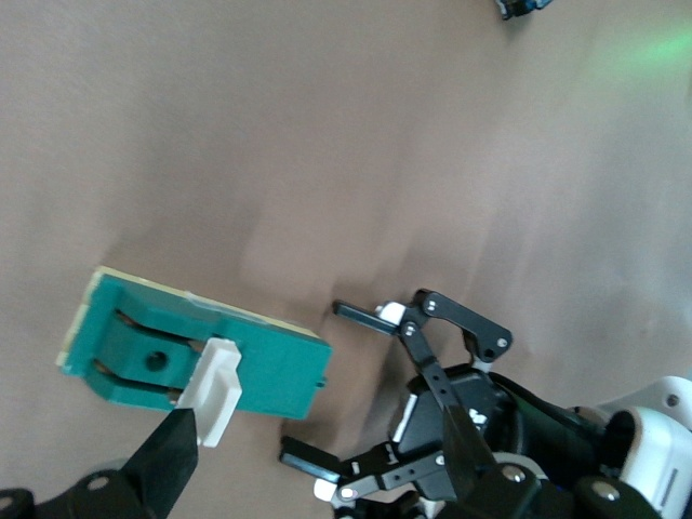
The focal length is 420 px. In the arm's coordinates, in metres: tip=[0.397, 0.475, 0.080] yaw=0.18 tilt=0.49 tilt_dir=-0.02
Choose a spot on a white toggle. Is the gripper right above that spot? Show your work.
White toggle: pixel (216, 390)
Going straight down, the gripper lands at: (276, 361)
Error right in the picture ≈ -0.036 m
Error up in the picture ≈ 0.014 m (measured in the arm's xy plane; from this camera angle, the point appears below the landing spot)
Picture right, in the arm's axes = (cos(yaw), sin(yaw)) = (cos(0.18), sin(0.18)) = (0.984, 0.179)
Picture up, in the arm's axes = (-sin(yaw), cos(yaw)) = (-0.179, 0.984)
Move = error right × picture right + error up × picture up = -0.036 × (0.984, 0.179) + 0.014 × (-0.179, 0.984) = (-0.038, 0.007) m
New position = tip + move = (0.397, 0.475) + (-0.038, 0.007) = (0.359, 0.482) m
Distance to move = √((-0.038)² + 0.007²) = 0.039 m
Lined up (within 0.02 m)? 0.039 ≥ 0.02, so no
